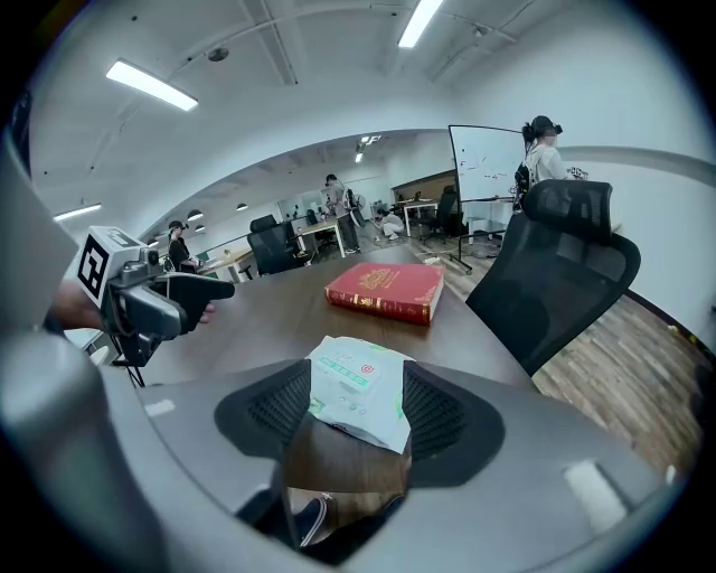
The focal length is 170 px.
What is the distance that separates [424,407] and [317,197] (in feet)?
17.86

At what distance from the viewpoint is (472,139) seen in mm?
1407

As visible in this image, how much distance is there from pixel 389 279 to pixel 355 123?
3183 mm

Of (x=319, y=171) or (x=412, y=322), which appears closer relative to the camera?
(x=412, y=322)

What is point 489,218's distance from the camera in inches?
82.70

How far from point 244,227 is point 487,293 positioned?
19.511 feet

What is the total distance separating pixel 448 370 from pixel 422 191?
5663 mm

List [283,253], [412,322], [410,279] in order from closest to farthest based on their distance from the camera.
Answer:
[412,322] < [410,279] < [283,253]

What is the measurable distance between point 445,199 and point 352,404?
3886mm

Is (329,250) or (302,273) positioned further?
(329,250)

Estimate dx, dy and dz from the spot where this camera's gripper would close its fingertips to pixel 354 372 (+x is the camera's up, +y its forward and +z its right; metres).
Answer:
(-0.072, 0.107, 0.003)

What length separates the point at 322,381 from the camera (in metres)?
0.21

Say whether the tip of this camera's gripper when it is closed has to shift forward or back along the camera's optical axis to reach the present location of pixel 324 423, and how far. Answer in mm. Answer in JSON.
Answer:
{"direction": "forward", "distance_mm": 80}

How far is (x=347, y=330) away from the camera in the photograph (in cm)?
35.5

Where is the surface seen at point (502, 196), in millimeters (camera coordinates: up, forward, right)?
(1103, 1673, 1911)

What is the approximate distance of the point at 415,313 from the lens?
0.31m

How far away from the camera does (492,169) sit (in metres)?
1.54

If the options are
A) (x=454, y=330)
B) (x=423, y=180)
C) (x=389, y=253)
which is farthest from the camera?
(x=423, y=180)

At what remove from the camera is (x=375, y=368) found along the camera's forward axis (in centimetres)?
21.2

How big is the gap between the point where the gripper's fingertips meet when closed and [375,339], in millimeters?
219

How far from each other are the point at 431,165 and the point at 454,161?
2749 mm

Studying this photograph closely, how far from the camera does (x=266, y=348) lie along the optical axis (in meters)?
0.35

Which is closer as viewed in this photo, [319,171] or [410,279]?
[410,279]

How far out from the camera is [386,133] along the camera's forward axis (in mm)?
2441

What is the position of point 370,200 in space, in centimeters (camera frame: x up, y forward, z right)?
(271.9, 545.4, 47.3)

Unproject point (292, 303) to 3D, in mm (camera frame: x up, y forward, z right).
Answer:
(-76, 525, -209)

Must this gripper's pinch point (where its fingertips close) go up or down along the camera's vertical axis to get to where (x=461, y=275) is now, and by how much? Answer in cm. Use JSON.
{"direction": "up", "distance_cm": 11.1}
